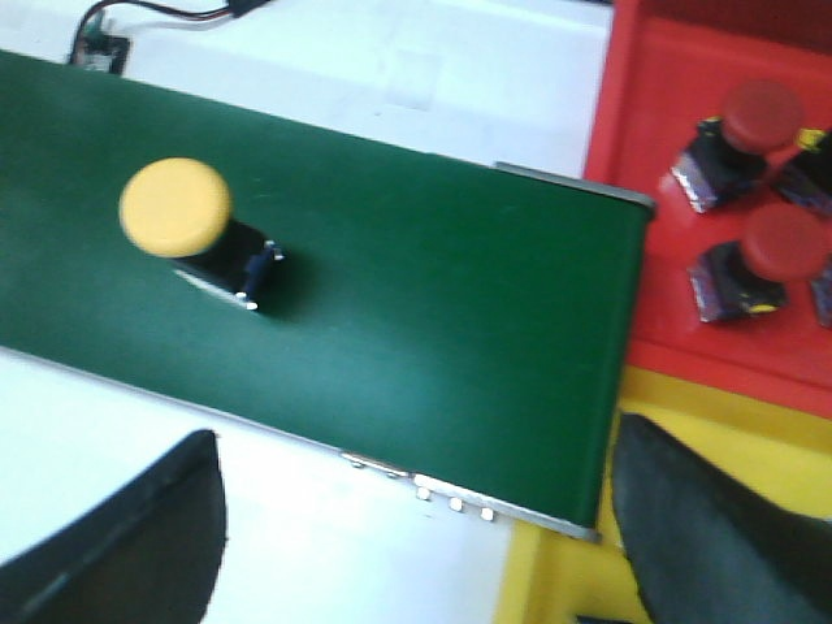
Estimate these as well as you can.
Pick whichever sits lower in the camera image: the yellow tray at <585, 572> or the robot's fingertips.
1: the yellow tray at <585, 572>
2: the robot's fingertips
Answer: 1
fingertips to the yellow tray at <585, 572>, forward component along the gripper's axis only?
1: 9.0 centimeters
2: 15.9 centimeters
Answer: 2
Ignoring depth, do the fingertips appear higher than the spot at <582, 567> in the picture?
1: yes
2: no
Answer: 1
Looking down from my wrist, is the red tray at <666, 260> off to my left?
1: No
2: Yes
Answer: 1
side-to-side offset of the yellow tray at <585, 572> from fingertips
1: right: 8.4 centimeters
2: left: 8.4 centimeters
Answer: 1
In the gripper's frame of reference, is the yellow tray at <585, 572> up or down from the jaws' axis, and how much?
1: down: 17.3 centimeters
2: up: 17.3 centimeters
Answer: 1
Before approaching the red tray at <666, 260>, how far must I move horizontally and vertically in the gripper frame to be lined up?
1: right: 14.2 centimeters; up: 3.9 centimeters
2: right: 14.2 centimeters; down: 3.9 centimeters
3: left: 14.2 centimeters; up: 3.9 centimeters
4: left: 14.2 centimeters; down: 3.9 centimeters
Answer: 2
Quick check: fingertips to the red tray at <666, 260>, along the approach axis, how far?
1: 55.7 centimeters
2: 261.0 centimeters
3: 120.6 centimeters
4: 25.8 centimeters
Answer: 4
